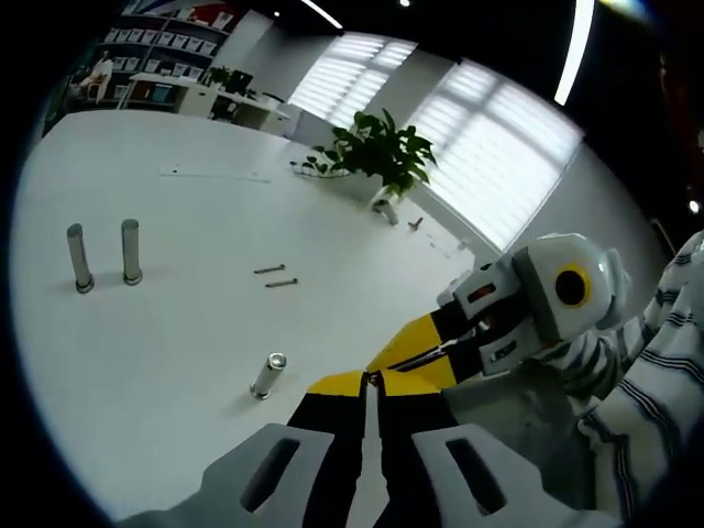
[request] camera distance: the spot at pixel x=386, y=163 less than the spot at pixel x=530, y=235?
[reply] yes
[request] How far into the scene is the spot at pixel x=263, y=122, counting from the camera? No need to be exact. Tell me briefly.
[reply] The range from the camera to the spot at pixel x=263, y=122 is 2.4 meters.
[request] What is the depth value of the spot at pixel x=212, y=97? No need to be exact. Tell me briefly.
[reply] The range from the camera to the spot at pixel x=212, y=97 is 1.6 meters.
